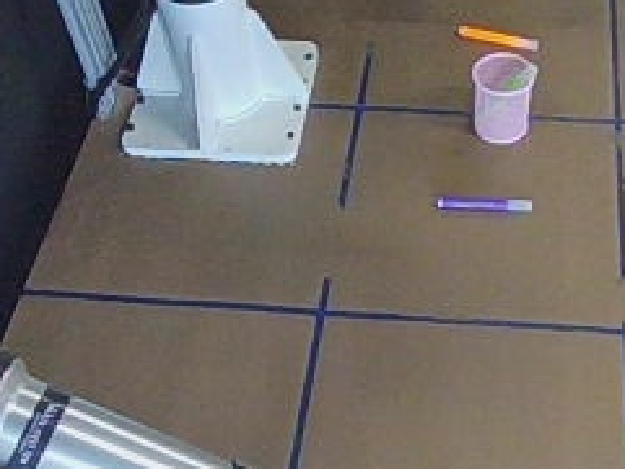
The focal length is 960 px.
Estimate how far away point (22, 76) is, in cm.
142.1
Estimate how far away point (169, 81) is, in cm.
146.2
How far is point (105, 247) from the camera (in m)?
1.316
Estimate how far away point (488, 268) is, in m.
1.300
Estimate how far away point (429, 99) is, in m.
1.493
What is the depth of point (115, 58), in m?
1.413
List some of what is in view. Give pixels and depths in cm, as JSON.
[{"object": "purple highlighter pen", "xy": [447, 200], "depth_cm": 136.4}, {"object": "pink mesh pen holder", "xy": [501, 91], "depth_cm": 138.7}, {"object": "orange highlighter pen", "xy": [519, 42], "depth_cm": 157.2}]
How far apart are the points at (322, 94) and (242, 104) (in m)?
0.131
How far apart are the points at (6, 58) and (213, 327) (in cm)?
52.0
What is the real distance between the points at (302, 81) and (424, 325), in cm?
48.6
